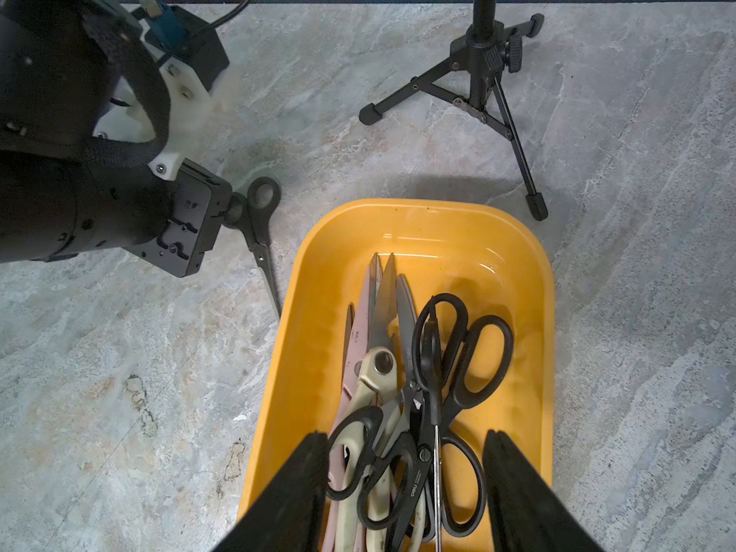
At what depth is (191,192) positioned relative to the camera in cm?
23.3

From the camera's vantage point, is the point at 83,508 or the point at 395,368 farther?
the point at 83,508

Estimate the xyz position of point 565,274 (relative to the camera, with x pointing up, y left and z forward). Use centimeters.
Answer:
(0.1, -15.3, 22.4)

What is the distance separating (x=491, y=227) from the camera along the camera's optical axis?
19.8 cm

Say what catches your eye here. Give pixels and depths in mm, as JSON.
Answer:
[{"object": "mustard-yellow plastic storage box", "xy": [304, 267], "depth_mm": 215}, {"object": "marble tabletop", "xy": [93, 382], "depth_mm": 308}]

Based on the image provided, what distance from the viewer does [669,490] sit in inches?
7.15

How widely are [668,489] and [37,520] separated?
1.572 feet

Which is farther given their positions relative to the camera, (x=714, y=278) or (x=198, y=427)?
(x=198, y=427)

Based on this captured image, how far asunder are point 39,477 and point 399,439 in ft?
1.053

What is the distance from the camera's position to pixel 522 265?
0.625 feet

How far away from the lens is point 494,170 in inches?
10.26

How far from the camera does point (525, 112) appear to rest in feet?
0.872

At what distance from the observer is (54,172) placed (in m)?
0.175

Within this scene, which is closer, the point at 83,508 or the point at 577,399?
the point at 577,399

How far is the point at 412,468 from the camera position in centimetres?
19.7

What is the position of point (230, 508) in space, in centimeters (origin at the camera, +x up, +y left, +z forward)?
(-16.6, 10.4, 25.2)

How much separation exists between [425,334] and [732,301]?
223 mm

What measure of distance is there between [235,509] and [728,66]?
1.737ft
